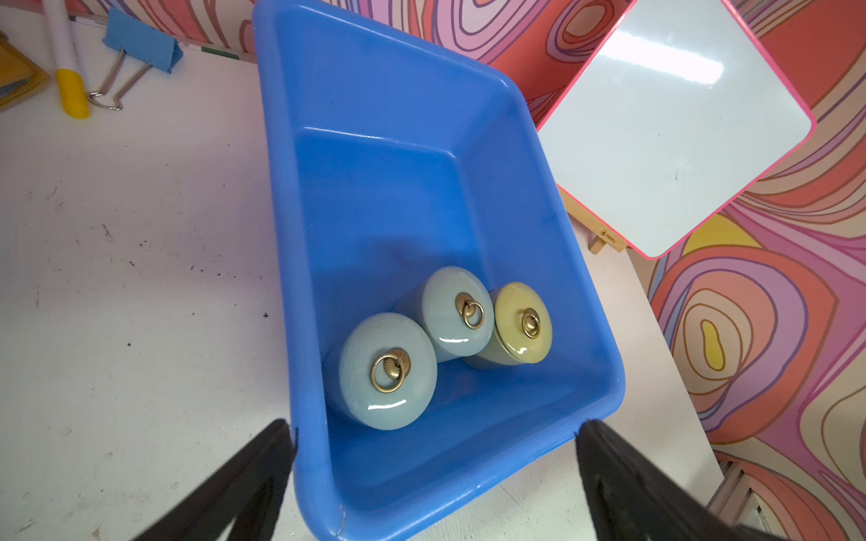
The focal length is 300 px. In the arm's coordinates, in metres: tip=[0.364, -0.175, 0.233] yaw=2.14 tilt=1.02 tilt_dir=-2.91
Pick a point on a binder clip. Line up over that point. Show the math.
Binder clip: at (140, 41)
Spot straight below the gripper: (314, 431)
Error right in the image ≈ -0.219 m
Error up in the image ≈ 0.316 m
Image right, in the arm's axes = (cos(yaw), sin(yaw)) = (cos(2.14), sin(2.14)) = (-0.539, 0.842)
Image up, in the arm's axes = (-sin(yaw), cos(yaw)) = (-0.842, -0.539)
Move = error right · image right + error up · image up = -0.219 · (-0.539, 0.842) + 0.316 · (-0.842, -0.539) = (-0.148, -0.355) m
New position = tip + move = (0.364, -0.175) + (-0.148, -0.355) = (0.216, -0.530) m
Distance to move = √((-0.148)² + (-0.355)²) = 0.385 m
Already lined up (within 0.02 m)? 0.385 ≥ 0.02, so no
